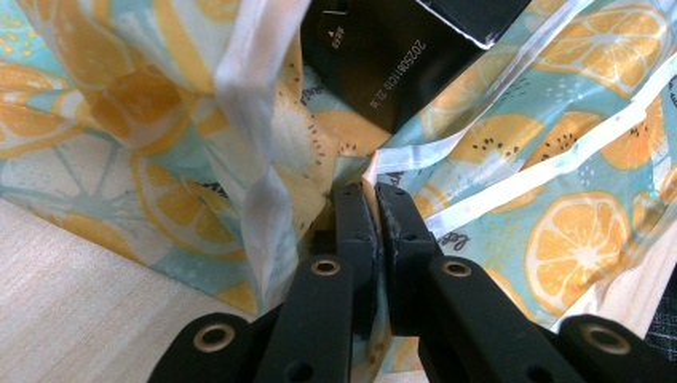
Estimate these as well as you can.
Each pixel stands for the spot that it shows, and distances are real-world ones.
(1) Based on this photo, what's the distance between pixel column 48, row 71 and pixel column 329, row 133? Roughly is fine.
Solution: 8cm
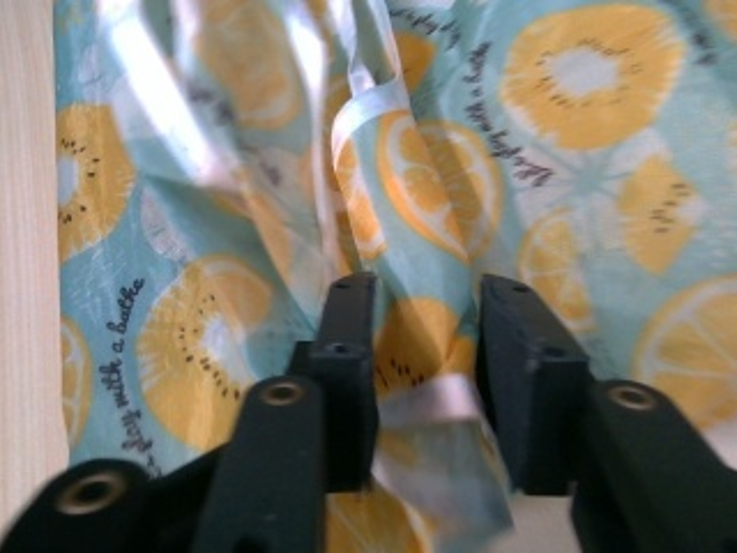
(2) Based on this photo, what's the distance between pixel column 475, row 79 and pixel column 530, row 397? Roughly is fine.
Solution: 13cm
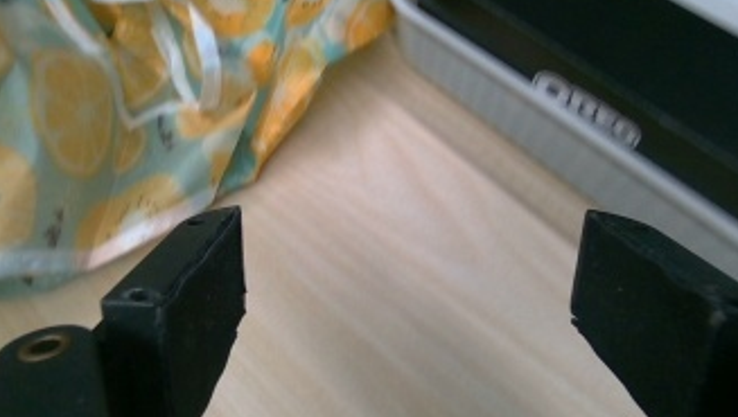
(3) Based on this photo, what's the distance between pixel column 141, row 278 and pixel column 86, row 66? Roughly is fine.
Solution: 15cm
